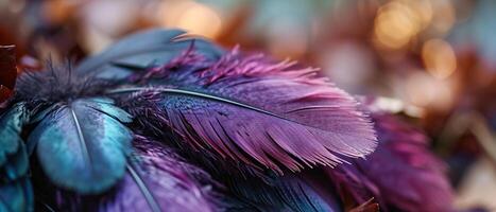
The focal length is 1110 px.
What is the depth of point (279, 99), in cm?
29.6
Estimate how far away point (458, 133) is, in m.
0.429
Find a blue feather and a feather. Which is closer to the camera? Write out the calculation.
Blue feather: at (143, 53), depth ≈ 33.2 cm
Feather: at (256, 111), depth ≈ 29.0 cm
Depths: 29.0 < 33.2
Answer: feather
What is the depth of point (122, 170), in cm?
27.0
